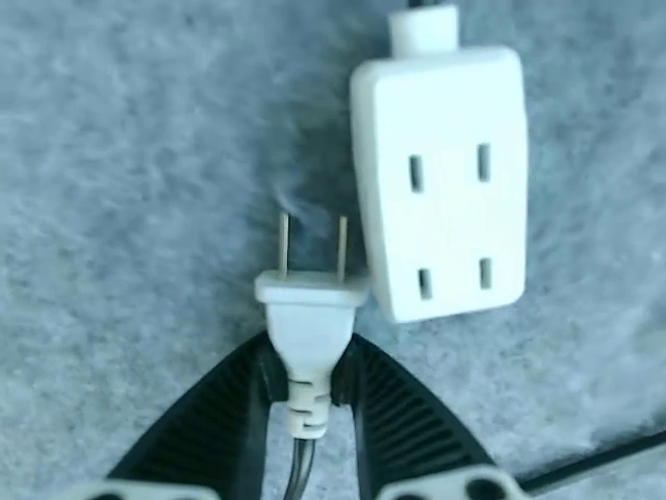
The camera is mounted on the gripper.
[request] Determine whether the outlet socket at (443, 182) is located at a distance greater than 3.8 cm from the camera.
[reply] yes
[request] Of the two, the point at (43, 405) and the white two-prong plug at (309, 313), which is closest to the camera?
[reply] the white two-prong plug at (309, 313)
